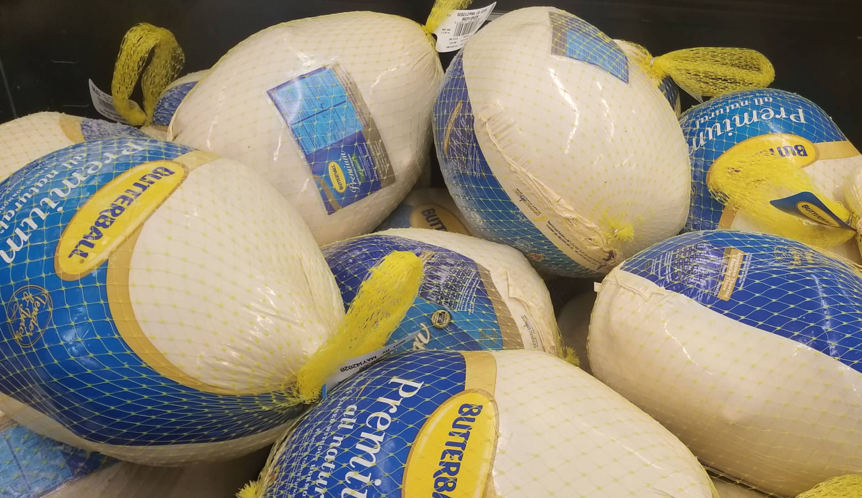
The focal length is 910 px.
Is the breadth of the frozen turkey at (323, 113) smaller than 200 millimeters? no
how wide the plastic wrapped turkey at (563, 141) is? Reply in plain English. Roughly 300 millimeters.
Give me the longest visible dimension of the yellow drawstring net at (709, 69). Reply in plain English. Looks like 174 millimeters.
How far should the jaws open to grab the yellow drawstring net at (709, 69)? Reply in plain English. 61 millimeters wide.
Give me the range from the camera to the plastic wrapped turkey at (563, 141). Reply in plain English. 942 millimeters or so.
